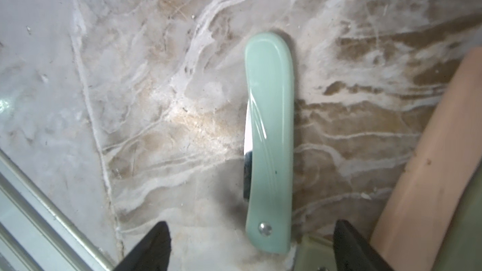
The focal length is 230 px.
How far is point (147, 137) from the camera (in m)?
0.13
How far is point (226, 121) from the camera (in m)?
0.12
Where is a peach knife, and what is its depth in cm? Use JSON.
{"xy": [454, 154], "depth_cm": 9.1}
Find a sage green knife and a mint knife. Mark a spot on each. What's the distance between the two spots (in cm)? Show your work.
Sage green knife: pixel (312, 267), depth ≈ 10.9 cm
Mint knife: pixel (269, 140), depth ≈ 10.6 cm
Offset across the image ≈ 6.0 cm
Depth offset = 10.9 - 10.6 = 0.3 cm
Distance = sqrt(offset across the image^2 + depth offset^2) = sqrt(6.0^2 + 0.3^2) = 6.0 cm
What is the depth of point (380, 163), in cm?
10.5
